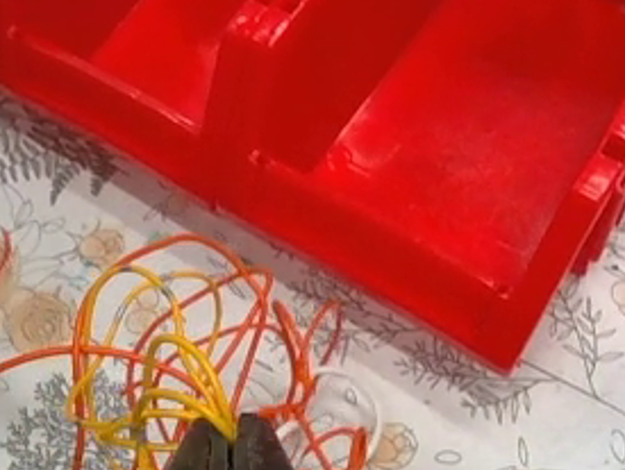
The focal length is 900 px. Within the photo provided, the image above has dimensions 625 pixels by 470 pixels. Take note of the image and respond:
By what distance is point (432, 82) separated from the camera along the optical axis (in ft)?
1.209

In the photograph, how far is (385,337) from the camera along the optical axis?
32.3 cm

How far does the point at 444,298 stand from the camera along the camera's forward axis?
288 millimetres

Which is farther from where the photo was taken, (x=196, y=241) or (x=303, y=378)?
(x=196, y=241)

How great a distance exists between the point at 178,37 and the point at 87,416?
0.572ft

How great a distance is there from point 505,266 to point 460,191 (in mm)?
35

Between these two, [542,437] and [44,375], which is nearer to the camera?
[542,437]

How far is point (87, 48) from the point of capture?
0.397m

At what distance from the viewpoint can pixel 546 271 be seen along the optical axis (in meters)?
0.265

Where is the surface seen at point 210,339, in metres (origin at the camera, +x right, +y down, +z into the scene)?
(-0.039, 0.039, 0.332)

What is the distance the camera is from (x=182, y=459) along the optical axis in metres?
0.117

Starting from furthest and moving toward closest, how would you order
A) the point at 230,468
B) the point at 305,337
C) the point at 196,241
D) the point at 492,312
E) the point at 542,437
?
the point at 196,241 → the point at 305,337 → the point at 542,437 → the point at 492,312 → the point at 230,468

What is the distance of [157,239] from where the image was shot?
1.166ft

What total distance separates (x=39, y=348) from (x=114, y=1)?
15.8 centimetres

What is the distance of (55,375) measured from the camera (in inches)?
13.17

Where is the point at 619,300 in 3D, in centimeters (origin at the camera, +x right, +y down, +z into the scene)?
(10.6, 2.3, 31.7)

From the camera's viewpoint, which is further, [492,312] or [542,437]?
[542,437]

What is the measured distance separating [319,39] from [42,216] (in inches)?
5.55

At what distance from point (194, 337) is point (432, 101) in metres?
0.133

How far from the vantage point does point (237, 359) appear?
12.87 inches

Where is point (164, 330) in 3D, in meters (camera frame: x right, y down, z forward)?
(-0.057, 0.037, 0.336)

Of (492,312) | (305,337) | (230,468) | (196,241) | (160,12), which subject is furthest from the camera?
(160,12)

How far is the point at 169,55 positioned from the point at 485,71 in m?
0.135
